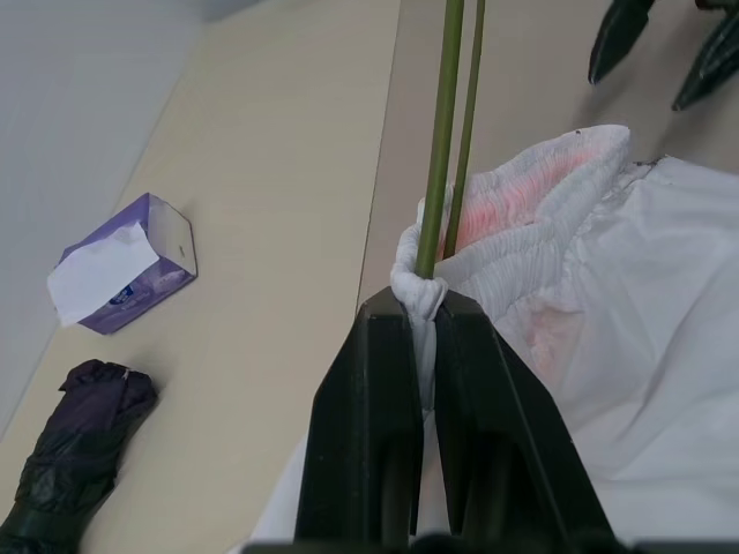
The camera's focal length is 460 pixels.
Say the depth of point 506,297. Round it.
Estimated at 12 centimetres.
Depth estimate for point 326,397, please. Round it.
I'd say 7 centimetres.
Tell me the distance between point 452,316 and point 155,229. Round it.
Somewhere around 44 centimetres.
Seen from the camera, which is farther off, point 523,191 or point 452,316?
Point 523,191.
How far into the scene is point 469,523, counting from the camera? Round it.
That's 7 centimetres.
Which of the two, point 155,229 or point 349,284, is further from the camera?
Point 155,229 is the farther one.
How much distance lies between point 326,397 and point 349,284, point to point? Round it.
Somewhere around 29 centimetres.
